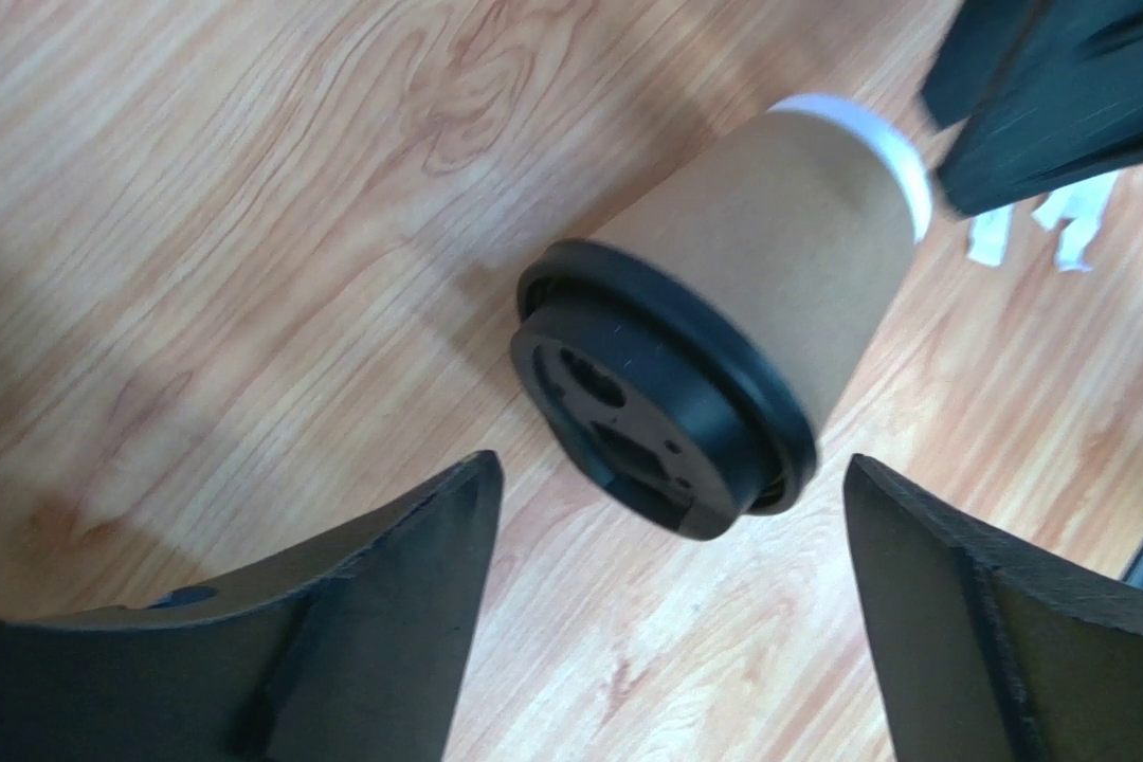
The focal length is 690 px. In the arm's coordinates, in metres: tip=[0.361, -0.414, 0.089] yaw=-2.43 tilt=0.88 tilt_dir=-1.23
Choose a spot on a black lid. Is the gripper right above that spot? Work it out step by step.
Black lid: at (663, 398)
Going straight down, the gripper lands at: (672, 474)
Offset right in the image ≈ -0.011 m
Offset up in the image ≈ 0.018 m
Image right, in the arm's axes = (cos(yaw), sin(yaw)) = (cos(-2.43), sin(-2.43)) = (-0.757, -0.653)
Image up, in the arm's axes = (-sin(yaw), cos(yaw)) = (0.653, -0.757)
Move = offset right * image right + offset up * image up = -0.011 * (-0.757, -0.653) + 0.018 * (0.653, -0.757) = (0.020, -0.006) m
New position = tip + move = (0.361, -0.414) + (0.020, -0.006) = (0.381, -0.420) m
Length of the move = sqrt(0.020^2 + (-0.006)^2) = 0.021 m
Lined up (within 0.02 m)? 0.021 >= 0.02, so no
